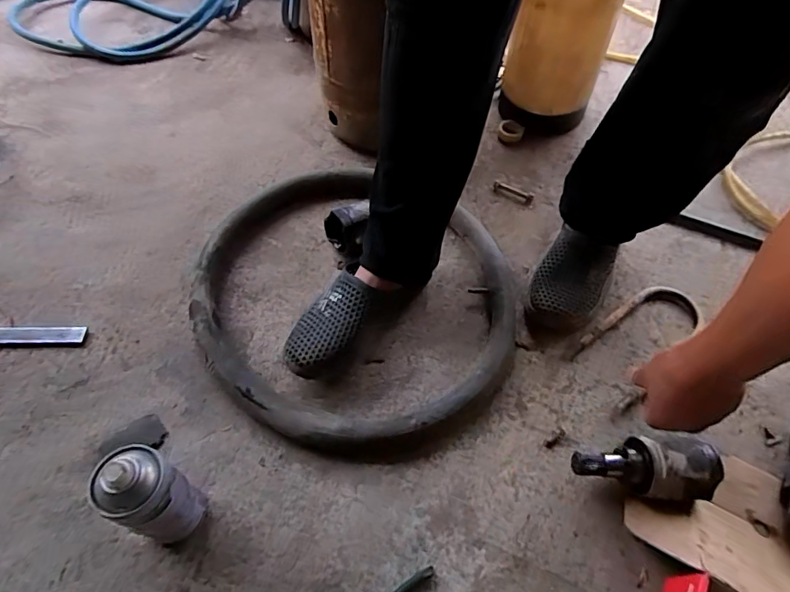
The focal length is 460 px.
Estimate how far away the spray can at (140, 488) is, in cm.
47.3
